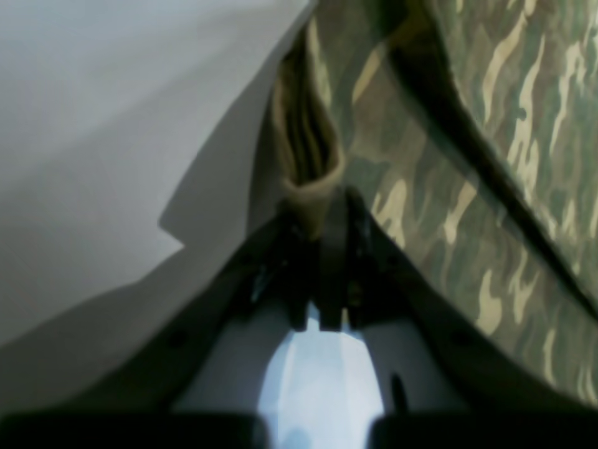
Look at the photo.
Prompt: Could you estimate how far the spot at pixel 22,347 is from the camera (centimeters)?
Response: about 8.7 cm

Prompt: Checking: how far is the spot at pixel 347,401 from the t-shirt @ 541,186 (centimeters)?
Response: about 16.5 cm

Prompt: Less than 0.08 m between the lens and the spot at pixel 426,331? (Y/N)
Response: Y

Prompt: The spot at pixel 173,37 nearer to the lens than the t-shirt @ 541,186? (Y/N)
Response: Y

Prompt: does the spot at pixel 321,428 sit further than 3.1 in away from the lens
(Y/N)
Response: Y

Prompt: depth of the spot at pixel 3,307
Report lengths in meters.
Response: about 0.086 m

